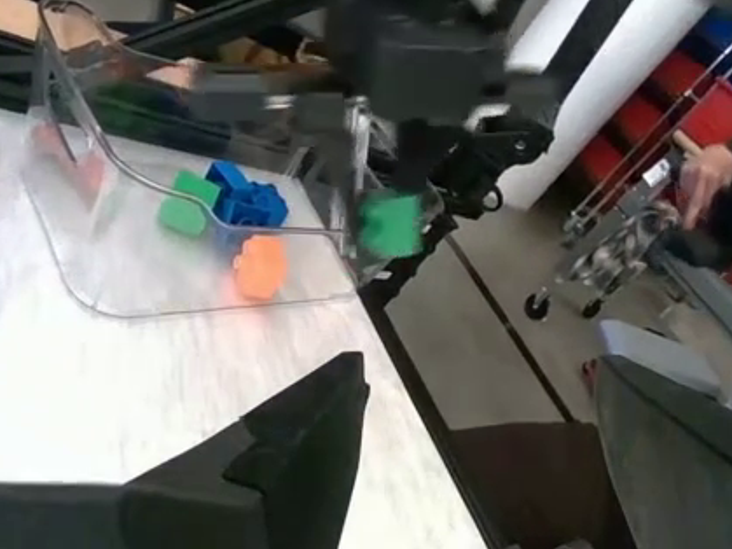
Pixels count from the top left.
1. The spot at (x=476, y=329) is how far from the camera in cm? Reply in plain English.
I'd say 212 cm.
2. Based on this photo, what's the distance between the spot at (x=421, y=67) and the spot at (x=476, y=329) in cm? Reply in plain English.
About 196 cm.
3. what is distance of the spot at (x=144, y=361) to the camera
Answer in cm. Reply in plain English.
It's roughly 33 cm from the lens.
4. camera distance: the spot at (x=364, y=338) less than the spot at (x=430, y=306)? True or false?
true
5. Report the depth value at the spot at (x=479, y=252). Answer in cm. Reply in plain English.
The depth is 259 cm.
6. Tell me how far into the scene the spot at (x=261, y=362) sits, measured from the camera. Answer in cm. Reply in plain English.
Depth: 38 cm.
7. i need the depth for the spot at (x=421, y=67)
Answer in cm. Reply in plain English.
23 cm or so.
